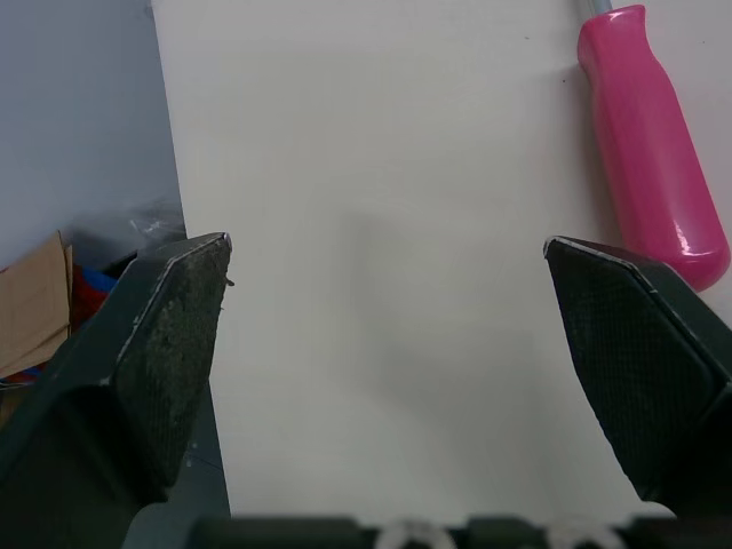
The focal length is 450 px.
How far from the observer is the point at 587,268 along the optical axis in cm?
8.2

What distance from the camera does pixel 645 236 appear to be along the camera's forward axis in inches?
4.56

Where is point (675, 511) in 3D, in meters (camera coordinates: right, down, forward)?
(0.044, 0.034, 0.061)

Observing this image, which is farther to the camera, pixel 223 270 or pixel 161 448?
pixel 223 270

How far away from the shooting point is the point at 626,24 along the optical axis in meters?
0.135

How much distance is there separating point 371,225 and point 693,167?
0.315ft

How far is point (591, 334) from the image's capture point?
8.0 centimetres

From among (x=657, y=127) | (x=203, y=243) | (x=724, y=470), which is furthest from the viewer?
(x=657, y=127)

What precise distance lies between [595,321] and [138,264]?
78mm

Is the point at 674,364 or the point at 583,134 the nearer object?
the point at 674,364

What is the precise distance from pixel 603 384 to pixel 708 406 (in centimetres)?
2.1

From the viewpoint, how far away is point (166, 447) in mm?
66

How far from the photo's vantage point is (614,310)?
0.072 m

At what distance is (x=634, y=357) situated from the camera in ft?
0.222

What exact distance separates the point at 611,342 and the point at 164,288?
7.2 cm

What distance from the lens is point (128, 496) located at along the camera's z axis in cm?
6.4

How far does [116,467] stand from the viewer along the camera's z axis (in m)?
0.061

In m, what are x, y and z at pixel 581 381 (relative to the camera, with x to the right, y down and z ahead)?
(0.041, 0.020, 0.083)

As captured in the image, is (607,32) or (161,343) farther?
(607,32)

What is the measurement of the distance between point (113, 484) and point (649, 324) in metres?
0.079

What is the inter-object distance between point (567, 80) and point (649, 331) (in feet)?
0.390

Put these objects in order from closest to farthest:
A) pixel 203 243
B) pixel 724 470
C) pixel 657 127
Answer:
pixel 724 470, pixel 203 243, pixel 657 127

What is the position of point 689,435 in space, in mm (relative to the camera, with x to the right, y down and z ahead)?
(43, 21, 58)
